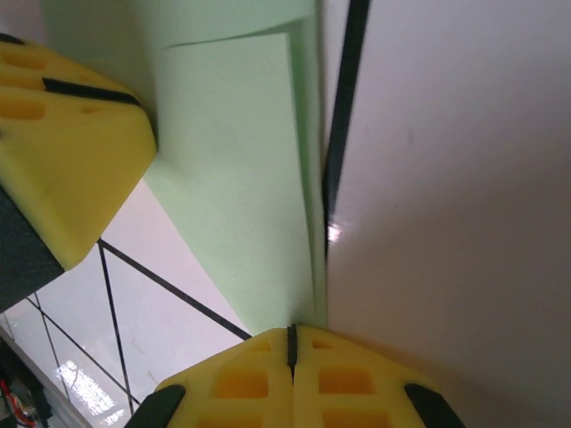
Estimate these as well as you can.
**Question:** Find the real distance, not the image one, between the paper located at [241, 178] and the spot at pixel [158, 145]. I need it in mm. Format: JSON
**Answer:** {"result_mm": 31}

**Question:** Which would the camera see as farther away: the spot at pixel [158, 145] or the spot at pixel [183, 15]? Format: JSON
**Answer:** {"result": "spot at pixel [158, 145]"}

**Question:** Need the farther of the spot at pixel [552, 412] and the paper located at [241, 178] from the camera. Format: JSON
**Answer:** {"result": "paper located at [241, 178]"}

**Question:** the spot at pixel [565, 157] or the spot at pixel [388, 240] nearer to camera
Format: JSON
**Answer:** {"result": "spot at pixel [565, 157]"}

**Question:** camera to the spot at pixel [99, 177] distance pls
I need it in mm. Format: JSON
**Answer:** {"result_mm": 81}

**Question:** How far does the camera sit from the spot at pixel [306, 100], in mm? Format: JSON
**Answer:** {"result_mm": 69}

